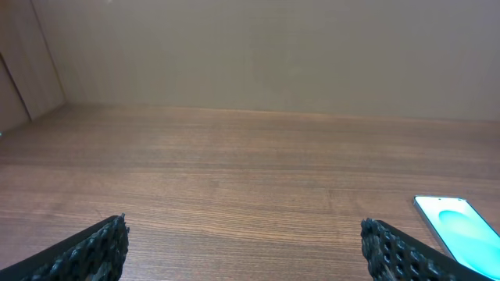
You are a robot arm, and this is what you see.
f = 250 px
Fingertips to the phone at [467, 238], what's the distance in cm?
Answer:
About 33.6 cm.
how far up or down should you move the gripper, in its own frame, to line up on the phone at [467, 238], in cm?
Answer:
Down 16.1 cm.
